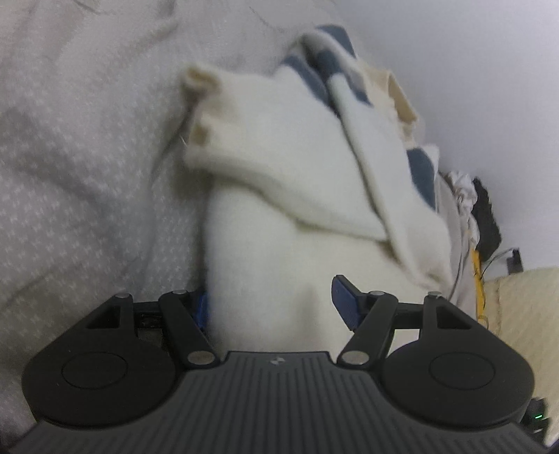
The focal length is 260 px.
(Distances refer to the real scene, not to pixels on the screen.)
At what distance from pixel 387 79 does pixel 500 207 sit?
1.37 m

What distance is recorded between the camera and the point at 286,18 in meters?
0.32

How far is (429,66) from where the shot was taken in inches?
36.97

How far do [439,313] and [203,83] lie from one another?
0.18 meters

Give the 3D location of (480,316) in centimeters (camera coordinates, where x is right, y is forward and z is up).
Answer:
(86.9, 84.2, -41.4)

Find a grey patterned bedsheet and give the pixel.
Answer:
(70, 175)

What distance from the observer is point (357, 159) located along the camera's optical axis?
0.27m

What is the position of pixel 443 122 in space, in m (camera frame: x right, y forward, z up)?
(0.842, 1.098, 0.527)

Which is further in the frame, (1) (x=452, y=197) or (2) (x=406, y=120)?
(1) (x=452, y=197)

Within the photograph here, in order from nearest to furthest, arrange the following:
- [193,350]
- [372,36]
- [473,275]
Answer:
[193,350] → [473,275] → [372,36]

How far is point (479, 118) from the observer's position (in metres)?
0.98

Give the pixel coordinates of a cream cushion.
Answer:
(524, 297)

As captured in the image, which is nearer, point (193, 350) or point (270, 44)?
point (193, 350)

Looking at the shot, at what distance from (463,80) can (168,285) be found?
4.657 ft

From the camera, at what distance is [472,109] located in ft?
3.17

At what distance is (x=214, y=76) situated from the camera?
5.72 inches

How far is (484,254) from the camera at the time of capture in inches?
46.04

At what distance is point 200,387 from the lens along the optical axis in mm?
50

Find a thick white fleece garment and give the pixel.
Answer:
[280,147]

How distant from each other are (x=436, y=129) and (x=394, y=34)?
54.4 centimetres
